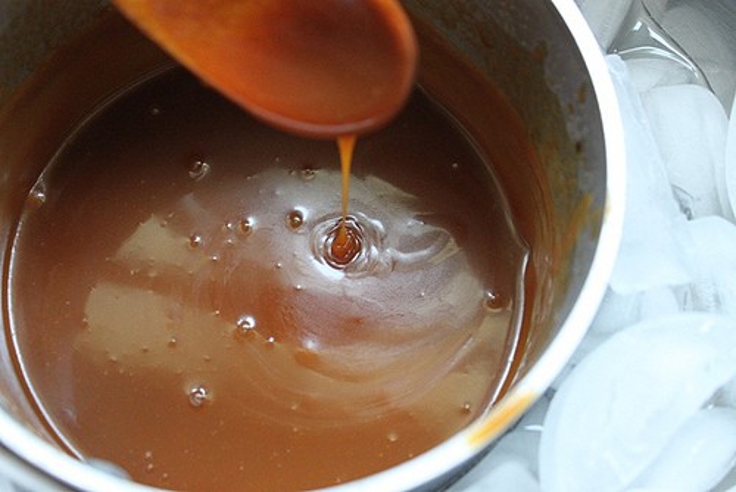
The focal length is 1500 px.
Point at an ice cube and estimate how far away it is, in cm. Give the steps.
Location: (644, 201)
Edge pixels: (617, 56), (652, 286)
Apparent span = √((652 - 617)² + (286 - 56)²) = 233 px
Physical span ≈ 6.0 cm
Depth = focal length × physical span / apparent span = 1500 × 6.0 / 233 = 38.6 cm
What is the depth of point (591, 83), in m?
0.36
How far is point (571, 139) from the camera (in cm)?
38.4
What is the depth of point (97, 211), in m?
0.43
